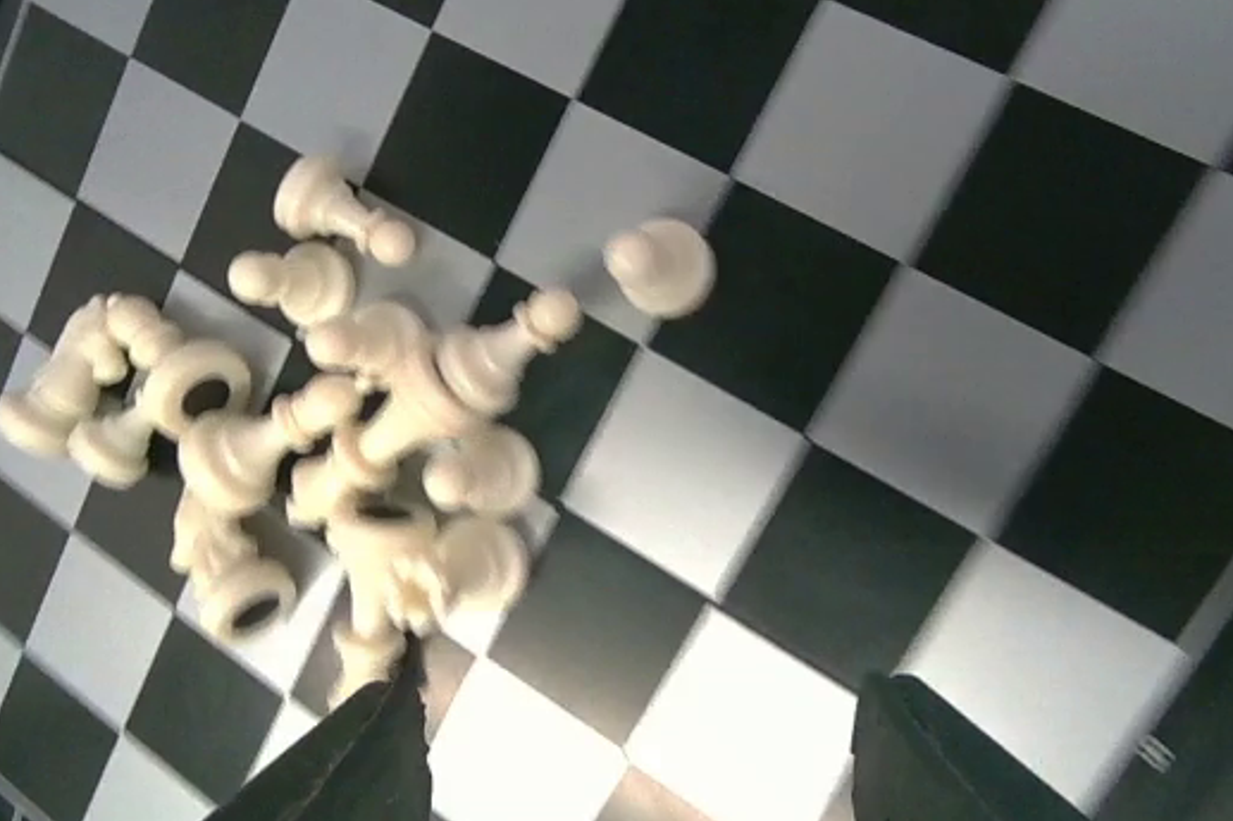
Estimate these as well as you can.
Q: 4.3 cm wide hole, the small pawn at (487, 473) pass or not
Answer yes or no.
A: Yes
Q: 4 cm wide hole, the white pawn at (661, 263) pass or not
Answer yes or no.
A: Yes
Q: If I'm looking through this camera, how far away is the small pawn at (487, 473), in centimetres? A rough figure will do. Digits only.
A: 16
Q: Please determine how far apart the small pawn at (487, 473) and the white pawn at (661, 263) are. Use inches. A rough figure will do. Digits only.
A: 2
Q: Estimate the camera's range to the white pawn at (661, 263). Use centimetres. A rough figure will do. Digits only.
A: 15
